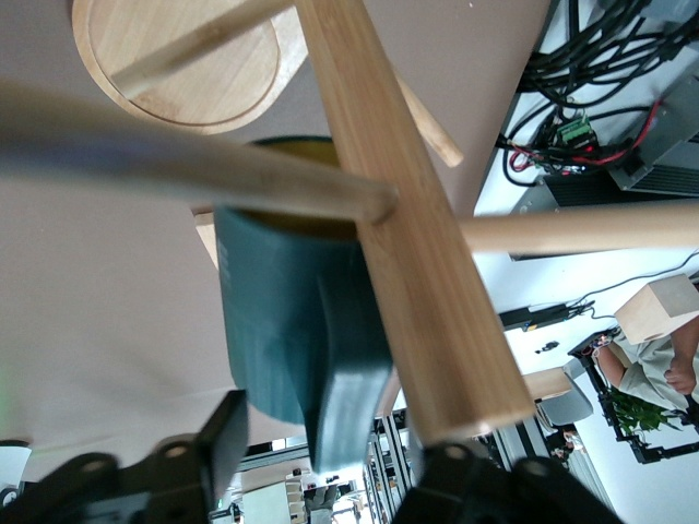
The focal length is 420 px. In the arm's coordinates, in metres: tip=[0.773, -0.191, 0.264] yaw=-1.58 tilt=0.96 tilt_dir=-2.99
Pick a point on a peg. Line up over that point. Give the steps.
Peg: at (197, 176)
Where the gripper would land: (250, 49)
Error right in the picture ~ -0.007 m
Error up in the picture ~ 0.129 m (measured in the arm's xy plane; from this camera angle, the point appears below the landing spot)
Picture right, in the arm's axes = (cos(yaw), sin(yaw)) = (cos(-1.58), sin(-1.58)) = (-0.009, -1.000)
Picture up, in the arm's axes = (-sin(yaw), cos(yaw)) = (1.000, -0.009)
Move = error right * picture right + error up * picture up = -0.007 * (-0.009, -1.000) + 0.129 * (1.000, -0.009) = (0.129, 0.006) m
Goal = tip + move = (0.773, -0.191) + (0.129, 0.006) = (0.902, -0.185) m
Distance to move = sqrt(0.129**2 + 0.006**2) = 0.129 m
Already lined up (within 0.02 m)? 0.129 >= 0.02, so no
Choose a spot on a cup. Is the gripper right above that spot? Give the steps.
Cup: at (274, 317)
Where the gripper would land: (250, 49)
Error right in the picture ~ -0.007 m (measured in the arm's xy plane; from this camera angle, the point appears right of the landing spot)
Error up in the picture ~ 0.050 m (measured in the arm's xy plane; from this camera angle, the point appears below the landing spot)
Picture right, in the arm's axes = (cos(yaw), sin(yaw)) = (cos(-1.58), sin(-1.58)) = (-0.009, -1.000)
Picture up, in the arm's axes = (-sin(yaw), cos(yaw)) = (1.000, -0.009)
Move = error right * picture right + error up * picture up = -0.007 * (-0.009, -1.000) + 0.050 * (1.000, -0.009) = (0.050, 0.007) m
Goal = tip + move = (0.773, -0.191) + (0.050, 0.007) = (0.823, -0.184) m
Distance to move = sqrt(0.050**2 + 0.007**2) = 0.050 m
Lined up (within 0.02 m)? 0.050 >= 0.02, so no
